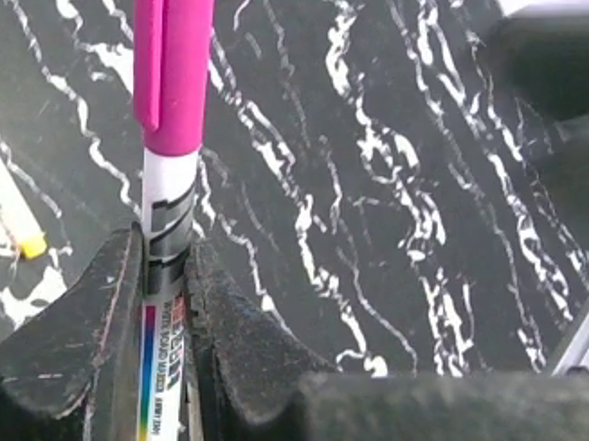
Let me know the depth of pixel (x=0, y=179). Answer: 26 centimeters
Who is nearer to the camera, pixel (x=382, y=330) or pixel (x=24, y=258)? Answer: pixel (x=24, y=258)
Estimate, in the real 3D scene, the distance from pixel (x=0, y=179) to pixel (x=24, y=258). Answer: 3 centimeters
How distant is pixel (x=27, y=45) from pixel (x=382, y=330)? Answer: 26 centimeters
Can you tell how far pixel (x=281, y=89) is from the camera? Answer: 41 centimeters
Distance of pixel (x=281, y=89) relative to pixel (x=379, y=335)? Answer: 15 centimeters
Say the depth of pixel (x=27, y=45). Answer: 29 centimeters
